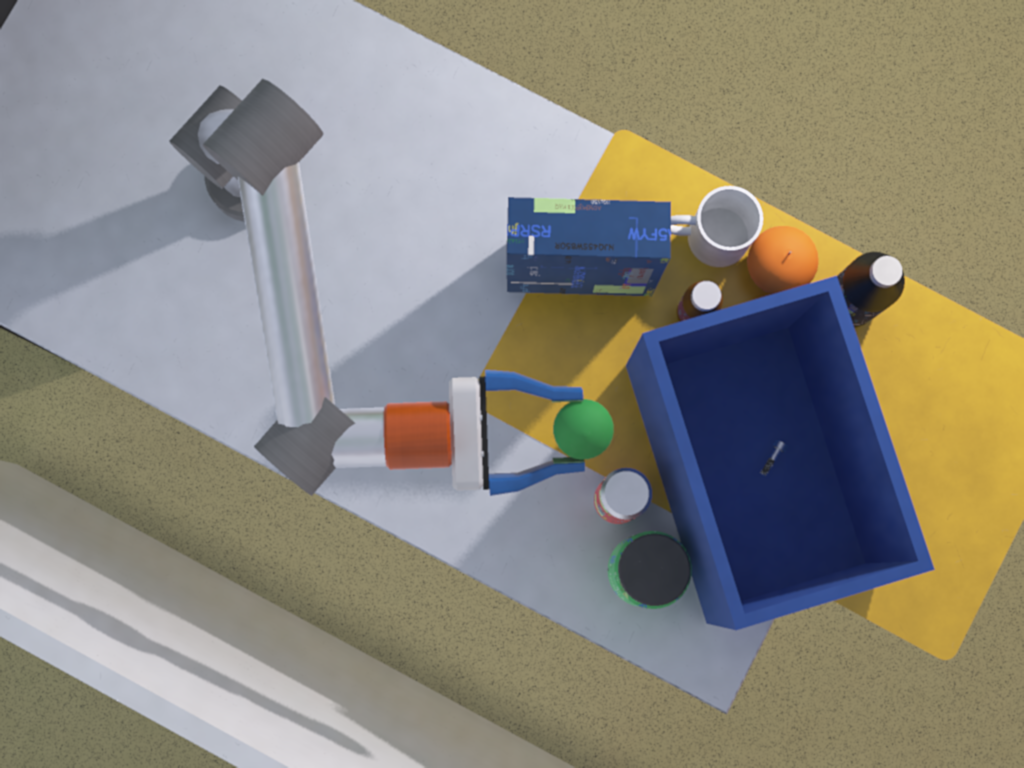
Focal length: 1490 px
What's the spatial distance between the jar located at <650, 570> and the ball located at <583, 429>?
0.22m
Depth to the jar located at <650, 570>, please.
1.52m
the depth at the spot at <709, 311>?
1.60m
Camera distance of the ball located at <583, 429>?
1.37m
